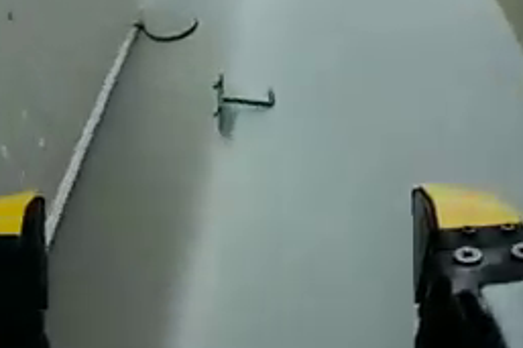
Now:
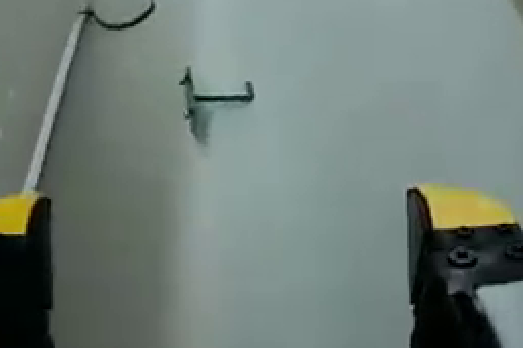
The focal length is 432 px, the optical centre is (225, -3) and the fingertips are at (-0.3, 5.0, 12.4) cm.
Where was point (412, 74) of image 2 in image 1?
[418, 94]
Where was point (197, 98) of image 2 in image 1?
[225, 99]
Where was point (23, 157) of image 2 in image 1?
[63, 158]
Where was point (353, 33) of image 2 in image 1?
[370, 56]
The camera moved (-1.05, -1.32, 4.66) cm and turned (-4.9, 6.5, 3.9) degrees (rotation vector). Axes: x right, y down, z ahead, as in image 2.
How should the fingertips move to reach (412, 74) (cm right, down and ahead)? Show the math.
Same point in image 1: (418, 94)
Lens distortion: too large to triangulate
Depth ≈ 26.6 cm
Right of the camera ≈ 12.5 cm
Down from the camera ≈ 5.2 cm
From the fingertips = (right, down, depth) - fingertips = (12.5, 5.2, 26.6) - (-0.3, 5.0, 12.4) = (12.8, 0.2, 14.2) cm
Would closing now pinch that exact spot? no
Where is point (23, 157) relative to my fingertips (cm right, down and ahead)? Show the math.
Same point in image 1: (63, 158)
Lens distortion: too large to triangulate
Depth ≈ 22.0 cm
Right of the camera ≈ -11.8 cm
Down from the camera ≈ 9.4 cm
From the fingertips = (right, down, depth) - fingertips = (-11.8, 9.4, 22.0) - (-0.3, 5.0, 12.4) = (-11.5, 4.4, 9.6) cm
Would closing now pinch that exact spot? no
